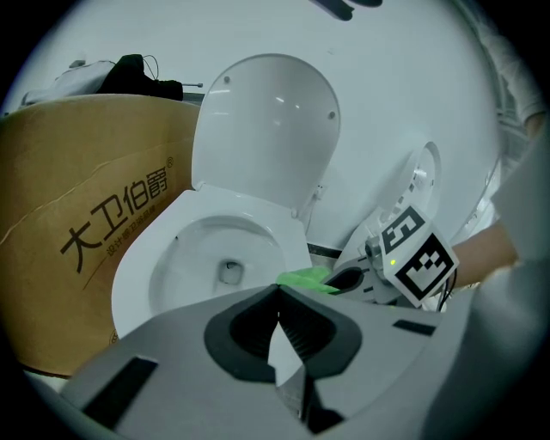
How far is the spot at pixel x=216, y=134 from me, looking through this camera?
Approximately 278mm.
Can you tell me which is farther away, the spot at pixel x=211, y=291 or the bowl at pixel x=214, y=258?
It's the bowl at pixel x=214, y=258.
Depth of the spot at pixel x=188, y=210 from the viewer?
Roughly 274mm.
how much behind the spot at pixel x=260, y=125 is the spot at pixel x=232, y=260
That's about 167mm.
